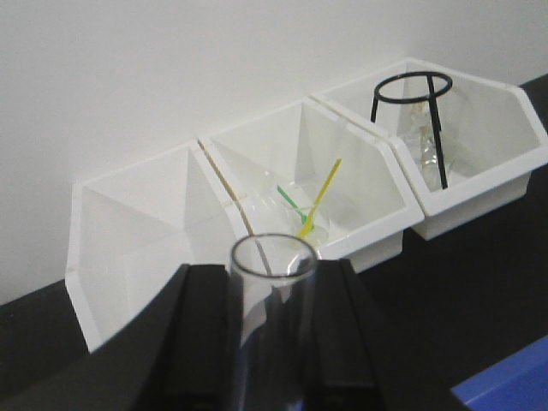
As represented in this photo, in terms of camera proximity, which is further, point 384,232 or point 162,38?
point 162,38

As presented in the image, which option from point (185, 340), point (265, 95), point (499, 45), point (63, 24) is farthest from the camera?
point (499, 45)

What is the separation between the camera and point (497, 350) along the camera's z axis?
1.109 ft

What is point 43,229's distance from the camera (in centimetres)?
51.3

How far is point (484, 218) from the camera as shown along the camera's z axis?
46.5cm

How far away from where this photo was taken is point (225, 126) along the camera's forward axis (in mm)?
544

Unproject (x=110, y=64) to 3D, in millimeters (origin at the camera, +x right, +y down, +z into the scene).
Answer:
(-167, -132, 463)

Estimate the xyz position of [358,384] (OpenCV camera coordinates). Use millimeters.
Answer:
(15, 32, 70)

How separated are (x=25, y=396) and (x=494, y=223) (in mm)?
482

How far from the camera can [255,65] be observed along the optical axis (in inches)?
20.65

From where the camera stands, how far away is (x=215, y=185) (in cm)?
42.1

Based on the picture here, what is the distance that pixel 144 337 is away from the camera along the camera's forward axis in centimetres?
7.8

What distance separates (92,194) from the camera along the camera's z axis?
50.0 centimetres

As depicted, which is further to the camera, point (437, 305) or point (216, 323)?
point (437, 305)

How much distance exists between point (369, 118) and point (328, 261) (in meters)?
0.496

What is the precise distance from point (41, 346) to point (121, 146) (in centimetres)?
23.3

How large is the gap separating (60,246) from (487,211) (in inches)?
19.80

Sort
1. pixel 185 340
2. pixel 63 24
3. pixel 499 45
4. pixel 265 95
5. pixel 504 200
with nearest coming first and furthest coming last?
pixel 185 340
pixel 63 24
pixel 504 200
pixel 265 95
pixel 499 45

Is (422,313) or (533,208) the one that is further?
(533,208)

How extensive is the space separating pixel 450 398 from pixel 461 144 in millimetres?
508

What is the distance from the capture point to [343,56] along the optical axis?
56.4 centimetres

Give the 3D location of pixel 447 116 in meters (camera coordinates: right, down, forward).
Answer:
(0.226, -0.088, 0.532)
